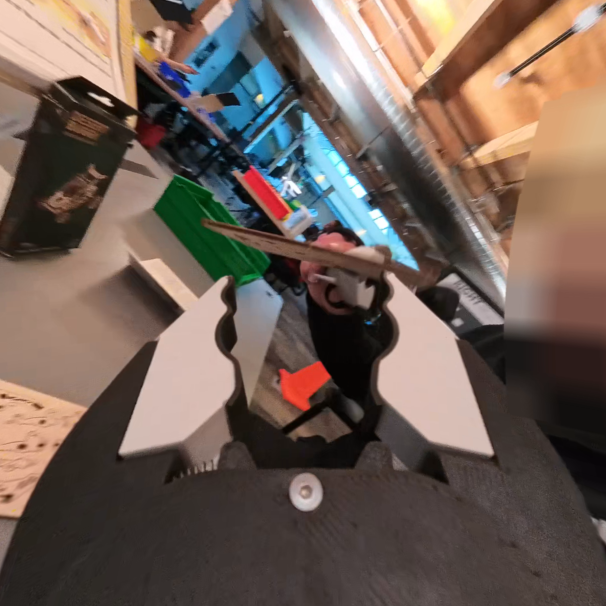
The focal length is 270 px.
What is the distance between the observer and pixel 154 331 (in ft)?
1.354

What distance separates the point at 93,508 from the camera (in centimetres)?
5.1

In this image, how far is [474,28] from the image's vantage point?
7.946 feet

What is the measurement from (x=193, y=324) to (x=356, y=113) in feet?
16.436

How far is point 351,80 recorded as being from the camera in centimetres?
392.0

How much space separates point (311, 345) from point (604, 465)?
3272 millimetres

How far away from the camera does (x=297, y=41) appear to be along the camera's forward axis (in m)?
3.873

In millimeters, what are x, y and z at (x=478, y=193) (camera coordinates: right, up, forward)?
(2718, 1701, 4157)

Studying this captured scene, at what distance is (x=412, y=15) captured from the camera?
3.284 meters

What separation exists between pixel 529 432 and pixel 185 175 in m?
4.331

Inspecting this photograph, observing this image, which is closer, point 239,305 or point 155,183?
point 239,305

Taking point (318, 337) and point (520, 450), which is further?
point (318, 337)

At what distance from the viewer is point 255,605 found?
3.8cm

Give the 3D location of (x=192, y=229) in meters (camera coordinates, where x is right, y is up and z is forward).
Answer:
(-0.270, 0.181, 0.673)

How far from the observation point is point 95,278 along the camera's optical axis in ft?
1.272

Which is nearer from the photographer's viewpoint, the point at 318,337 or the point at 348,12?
the point at 318,337

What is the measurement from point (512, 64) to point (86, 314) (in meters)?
4.098
